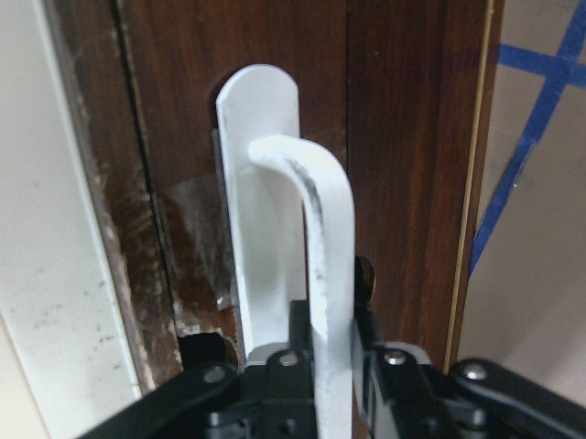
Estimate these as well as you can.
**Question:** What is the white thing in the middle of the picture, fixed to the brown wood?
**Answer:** It is a white lever-style handle on a long backplate.

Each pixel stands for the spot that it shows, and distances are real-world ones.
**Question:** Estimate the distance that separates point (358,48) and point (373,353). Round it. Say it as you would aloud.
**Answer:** Four inches.

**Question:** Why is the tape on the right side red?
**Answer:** It's blue, not red.

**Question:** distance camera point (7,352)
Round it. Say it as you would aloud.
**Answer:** Four inches.

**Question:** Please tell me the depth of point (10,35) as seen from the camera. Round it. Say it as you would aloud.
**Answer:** Four inches.

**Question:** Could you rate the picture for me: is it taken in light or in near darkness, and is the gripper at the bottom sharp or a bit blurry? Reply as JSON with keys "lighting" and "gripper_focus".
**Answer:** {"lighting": "light", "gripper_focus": "a bit blurry"}

